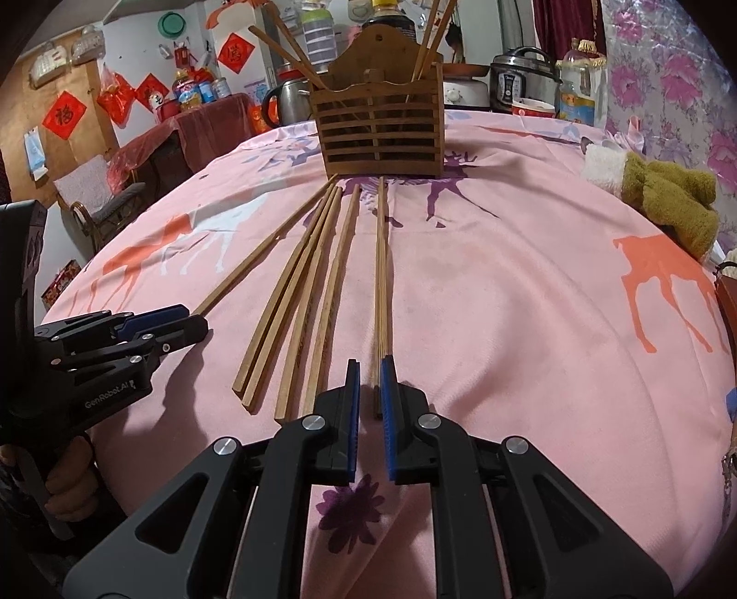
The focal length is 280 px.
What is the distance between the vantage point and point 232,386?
135mm

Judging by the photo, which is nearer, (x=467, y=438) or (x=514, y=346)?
(x=467, y=438)

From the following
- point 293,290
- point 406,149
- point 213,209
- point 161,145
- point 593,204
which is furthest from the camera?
point 161,145

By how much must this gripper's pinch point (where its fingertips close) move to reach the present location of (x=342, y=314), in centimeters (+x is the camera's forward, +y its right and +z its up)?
(3.4, -1.6, 2.5)

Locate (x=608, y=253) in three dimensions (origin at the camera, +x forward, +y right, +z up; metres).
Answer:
(0.165, 0.193, 0.034)

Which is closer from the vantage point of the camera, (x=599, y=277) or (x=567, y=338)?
(x=567, y=338)

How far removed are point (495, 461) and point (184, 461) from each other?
5.54 inches

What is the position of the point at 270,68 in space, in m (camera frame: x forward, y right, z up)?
(1.782, -0.858, 1.988)

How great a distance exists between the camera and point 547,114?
490mm

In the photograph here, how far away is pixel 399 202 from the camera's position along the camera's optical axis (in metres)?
0.25

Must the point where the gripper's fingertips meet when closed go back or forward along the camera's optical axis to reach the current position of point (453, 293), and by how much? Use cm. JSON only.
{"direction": "forward", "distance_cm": 3.3}

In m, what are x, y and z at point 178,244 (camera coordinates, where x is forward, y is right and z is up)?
(0.274, -0.223, 0.059)

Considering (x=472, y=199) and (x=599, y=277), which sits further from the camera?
(x=472, y=199)

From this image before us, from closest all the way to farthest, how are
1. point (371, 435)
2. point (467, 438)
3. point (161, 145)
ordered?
point (467, 438), point (371, 435), point (161, 145)

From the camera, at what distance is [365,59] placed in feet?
0.85

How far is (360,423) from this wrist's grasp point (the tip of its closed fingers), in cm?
2.5

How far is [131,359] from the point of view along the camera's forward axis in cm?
9.9

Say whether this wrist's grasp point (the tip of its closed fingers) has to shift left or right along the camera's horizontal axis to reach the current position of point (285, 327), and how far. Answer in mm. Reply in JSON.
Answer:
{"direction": "left", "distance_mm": 51}

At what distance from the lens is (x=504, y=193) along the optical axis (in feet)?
0.80

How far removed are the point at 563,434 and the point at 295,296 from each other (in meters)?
0.17

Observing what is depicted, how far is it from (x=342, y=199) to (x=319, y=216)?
0.123 ft

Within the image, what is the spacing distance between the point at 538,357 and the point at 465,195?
0.18 meters

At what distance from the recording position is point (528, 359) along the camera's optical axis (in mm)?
121

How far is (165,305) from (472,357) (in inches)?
9.33

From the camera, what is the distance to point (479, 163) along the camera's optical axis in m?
0.31

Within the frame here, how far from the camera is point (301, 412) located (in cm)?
12.2

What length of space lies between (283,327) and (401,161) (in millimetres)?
230
